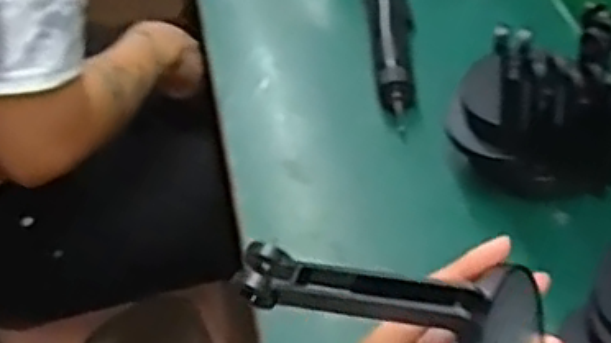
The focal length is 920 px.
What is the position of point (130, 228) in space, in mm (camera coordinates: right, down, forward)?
(-190, 63, 1031)

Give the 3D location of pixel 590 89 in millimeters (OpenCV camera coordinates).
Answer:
(192, -55, 605)

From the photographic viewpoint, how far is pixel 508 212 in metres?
0.71

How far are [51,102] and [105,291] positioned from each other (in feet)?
1.05

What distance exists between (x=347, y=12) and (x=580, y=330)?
1.431 ft

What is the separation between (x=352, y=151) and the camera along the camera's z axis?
777 millimetres

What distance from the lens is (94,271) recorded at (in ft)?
3.37

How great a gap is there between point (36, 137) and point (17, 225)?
0.623 ft

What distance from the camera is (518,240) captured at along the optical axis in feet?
2.27

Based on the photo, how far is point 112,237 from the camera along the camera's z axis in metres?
1.02

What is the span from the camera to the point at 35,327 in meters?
1.06

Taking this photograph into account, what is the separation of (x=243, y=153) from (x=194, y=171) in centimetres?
26.8

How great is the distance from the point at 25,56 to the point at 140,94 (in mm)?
170

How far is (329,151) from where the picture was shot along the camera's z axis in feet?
2.56

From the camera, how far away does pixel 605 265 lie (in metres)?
0.61

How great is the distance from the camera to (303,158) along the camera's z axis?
0.77m

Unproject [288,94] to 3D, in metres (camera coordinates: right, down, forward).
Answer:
(-0.014, -0.069, 0.822)
